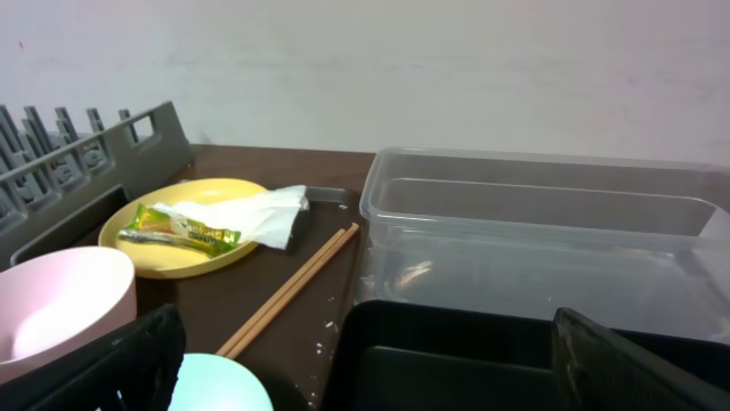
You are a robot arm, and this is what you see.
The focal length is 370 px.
**How far back from the lens is the green-yellow wrapper near (x=155, y=227)? In millimeters, please. Answer in a sentence.**
From the viewpoint of this photo, the green-yellow wrapper near (x=155, y=227) is 393 mm away.

**How far do I need to slide sideways to line up with the green-yellow wrapper near (x=155, y=227)? In millimeters, please. Answer in a sentence.**
For the fingers to line up with the green-yellow wrapper near (x=155, y=227), the hand should shift 222 mm to the left.

